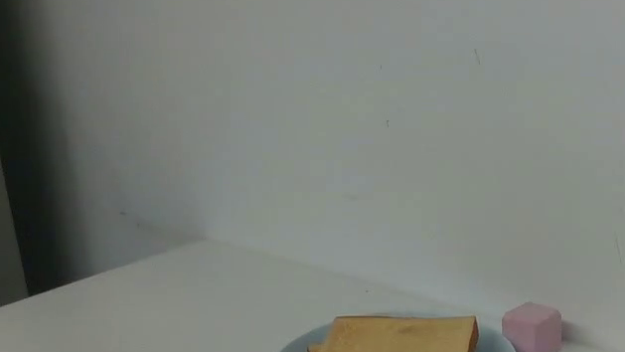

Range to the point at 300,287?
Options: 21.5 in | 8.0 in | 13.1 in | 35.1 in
35.1 in
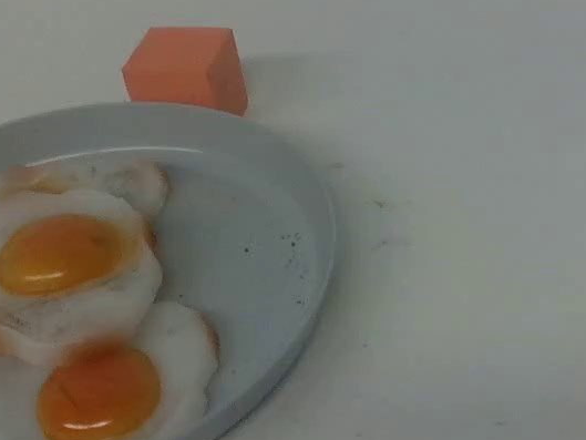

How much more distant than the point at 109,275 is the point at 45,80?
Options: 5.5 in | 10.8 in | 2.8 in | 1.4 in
5.5 in
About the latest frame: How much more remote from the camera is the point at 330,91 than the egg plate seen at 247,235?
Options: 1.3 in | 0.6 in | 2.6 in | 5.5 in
2.6 in
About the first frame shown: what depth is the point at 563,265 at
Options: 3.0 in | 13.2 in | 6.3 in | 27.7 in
27.7 in
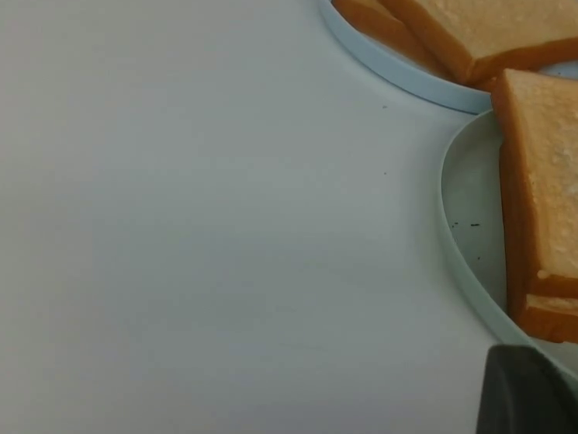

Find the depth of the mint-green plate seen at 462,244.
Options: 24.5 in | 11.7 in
11.7 in
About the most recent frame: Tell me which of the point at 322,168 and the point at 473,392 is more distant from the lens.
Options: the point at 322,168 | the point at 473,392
the point at 322,168
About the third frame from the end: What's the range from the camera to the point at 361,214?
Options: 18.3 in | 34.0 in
34.0 in
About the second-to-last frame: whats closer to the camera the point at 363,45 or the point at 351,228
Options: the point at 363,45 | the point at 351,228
the point at 351,228
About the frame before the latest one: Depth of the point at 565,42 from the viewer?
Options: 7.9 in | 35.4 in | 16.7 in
16.7 in
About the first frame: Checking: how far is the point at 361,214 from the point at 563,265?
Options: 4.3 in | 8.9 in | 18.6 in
8.9 in
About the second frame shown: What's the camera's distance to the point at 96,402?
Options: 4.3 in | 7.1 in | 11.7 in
11.7 in
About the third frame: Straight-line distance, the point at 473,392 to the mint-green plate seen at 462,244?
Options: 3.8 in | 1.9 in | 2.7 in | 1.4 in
2.7 in
